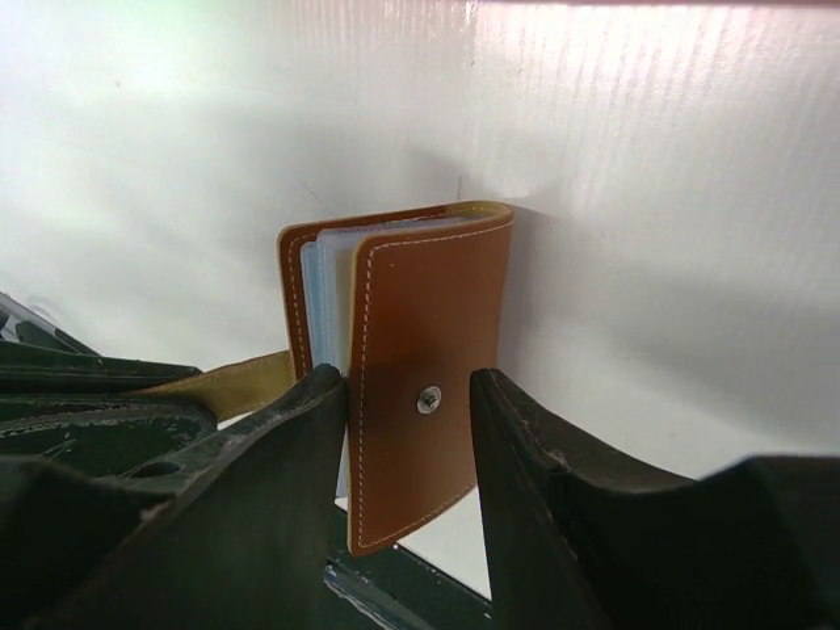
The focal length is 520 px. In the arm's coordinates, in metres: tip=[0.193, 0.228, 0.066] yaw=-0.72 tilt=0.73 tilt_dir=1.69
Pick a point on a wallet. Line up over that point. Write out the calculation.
Wallet: pixel (427, 341)
Going straight down, the gripper lands at: (414, 381)
Error right in the picture: about 0.002 m
Error up in the picture: about 0.013 m
Picture right, in the arm's axes = (cos(yaw), sin(yaw)) = (cos(-0.72), sin(-0.72)) = (0.752, -0.659)
Picture up, in the arm's axes = (-sin(yaw), cos(yaw)) = (0.659, 0.752)
Move = error right * picture right + error up * picture up = 0.002 * (0.752, -0.659) + 0.013 * (0.659, 0.752) = (0.010, 0.008) m
Target = tip + move = (0.193, 0.228) + (0.010, 0.008) = (0.203, 0.236) m
Distance to move = sqrt(0.010^2 + 0.008^2) = 0.013 m
Lined up already (within 0.02 m)? 0.013 < 0.02, so yes
